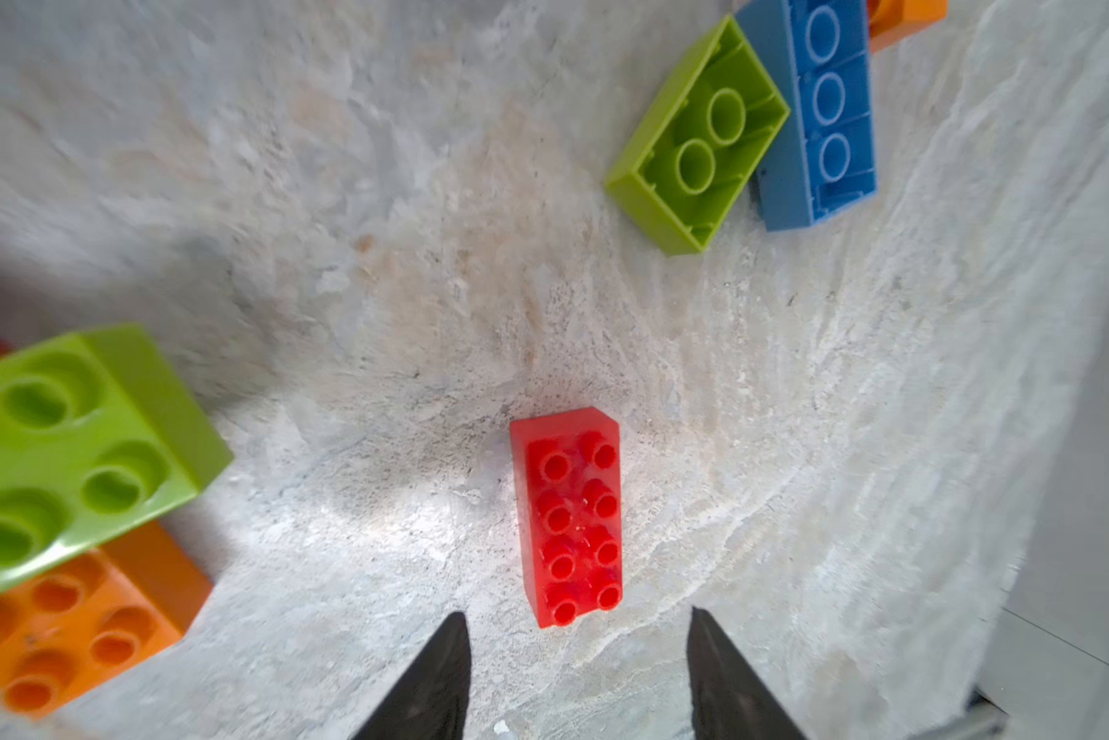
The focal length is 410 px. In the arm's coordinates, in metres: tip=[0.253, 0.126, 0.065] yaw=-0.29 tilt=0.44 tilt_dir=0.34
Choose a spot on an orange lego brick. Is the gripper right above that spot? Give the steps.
Orange lego brick: at (100, 612)
Where the gripper would land: (537, 548)
Offset right in the image ≈ -0.102 m
Offset up in the image ≈ 0.003 m
Image right, in the arm's axes = (cos(yaw), sin(yaw)) = (cos(-0.29), sin(-0.29)) = (0.958, -0.286)
Image up, in the arm's axes = (-sin(yaw), cos(yaw)) = (0.286, 0.958)
Move = offset right × image right + offset up × image up = -0.102 × (0.958, -0.286) + 0.003 × (0.286, 0.958) = (-0.097, 0.032) m
Target = tip + move = (0.253, 0.126) + (-0.097, 0.032) = (0.156, 0.158) m
Distance to move = √((-0.097)² + 0.032²) = 0.102 m
Lined up (within 0.02 m)? 0.102 ≥ 0.02, so no
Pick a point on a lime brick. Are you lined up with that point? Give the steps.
Lime brick: at (113, 448)
Where the gripper would land: (537, 548)
Offset right in the image ≈ -0.081 m
Offset up in the image ≈ 0.045 m
Image right, in the arm's axes = (cos(yaw), sin(yaw)) = (cos(-0.29), sin(-0.29)) = (0.958, -0.286)
Image up, in the arm's axes = (-sin(yaw), cos(yaw)) = (0.286, 0.958)
Move = offset right × image right + offset up × image up = -0.081 × (0.958, -0.286) + 0.045 × (0.286, 0.958) = (-0.065, 0.066) m
Target = tip + move = (0.253, 0.126) + (-0.065, 0.066) = (0.188, 0.192) m
Distance to move = √((-0.065)² + 0.066²) = 0.093 m
Lined up (within 0.02 m)? 0.093 ≥ 0.02, so no
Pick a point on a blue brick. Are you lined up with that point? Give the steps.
Blue brick: at (815, 173)
Where the gripper would land: (537, 548)
Offset right in the image ≈ 0.098 m
Offset up in the image ≈ 0.108 m
Image right, in the arm's axes = (cos(yaw), sin(yaw)) = (cos(-0.29), sin(-0.29)) = (0.958, -0.286)
Image up, in the arm's axes = (-sin(yaw), cos(yaw)) = (0.286, 0.958)
Move = offset right × image right + offset up × image up = 0.098 × (0.958, -0.286) + 0.108 × (0.286, 0.958) = (0.125, 0.075) m
Target = tip + move = (0.253, 0.126) + (0.125, 0.075) = (0.378, 0.201) m
Distance to move = √(0.125² + 0.075²) = 0.146 m
Lined up (within 0.02 m)? 0.146 ≥ 0.02, so no
